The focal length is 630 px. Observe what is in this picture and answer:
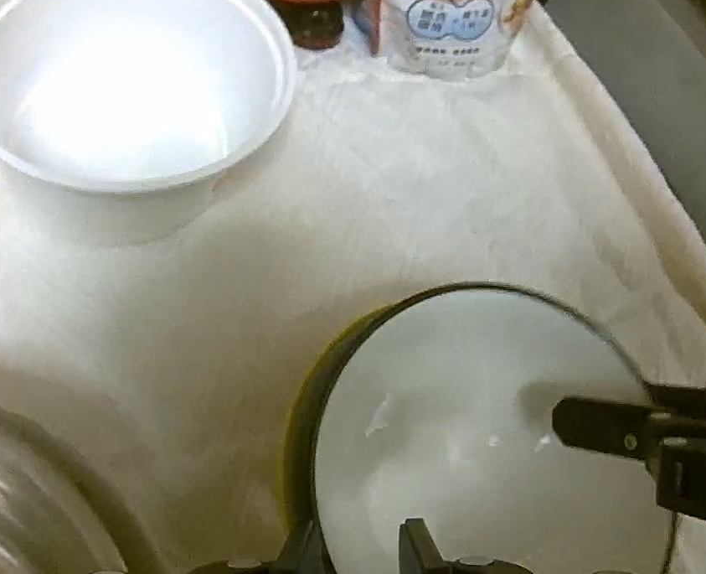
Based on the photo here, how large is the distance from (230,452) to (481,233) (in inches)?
7.79

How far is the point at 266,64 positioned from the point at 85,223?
11.3 cm

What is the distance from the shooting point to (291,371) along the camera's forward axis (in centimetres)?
28.6

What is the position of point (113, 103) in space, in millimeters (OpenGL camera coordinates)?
(-130, 105, -324)

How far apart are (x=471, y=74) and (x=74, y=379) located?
331mm

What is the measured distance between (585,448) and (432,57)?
0.961 ft

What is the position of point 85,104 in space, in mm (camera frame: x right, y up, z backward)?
(-145, 105, -317)

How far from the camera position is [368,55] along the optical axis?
41.8cm

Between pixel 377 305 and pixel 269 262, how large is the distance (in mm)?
58

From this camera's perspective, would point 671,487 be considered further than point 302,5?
No

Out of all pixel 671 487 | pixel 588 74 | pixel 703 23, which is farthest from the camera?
pixel 588 74

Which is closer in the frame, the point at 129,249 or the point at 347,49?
the point at 129,249

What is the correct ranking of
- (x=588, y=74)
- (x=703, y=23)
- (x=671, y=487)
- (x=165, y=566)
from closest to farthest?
1. (x=671, y=487)
2. (x=165, y=566)
3. (x=703, y=23)
4. (x=588, y=74)

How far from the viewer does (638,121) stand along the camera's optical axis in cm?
43.3

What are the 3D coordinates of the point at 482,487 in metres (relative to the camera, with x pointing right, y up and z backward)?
(0.046, -0.070, -0.214)

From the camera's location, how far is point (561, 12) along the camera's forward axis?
0.473 m

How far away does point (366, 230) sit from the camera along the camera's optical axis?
341 mm

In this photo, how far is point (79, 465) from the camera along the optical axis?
0.760 feet

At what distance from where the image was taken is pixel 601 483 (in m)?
0.202

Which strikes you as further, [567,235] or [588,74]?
[588,74]

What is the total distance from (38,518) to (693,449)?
202 millimetres

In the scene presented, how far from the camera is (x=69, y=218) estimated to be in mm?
265

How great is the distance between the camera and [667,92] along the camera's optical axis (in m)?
0.410
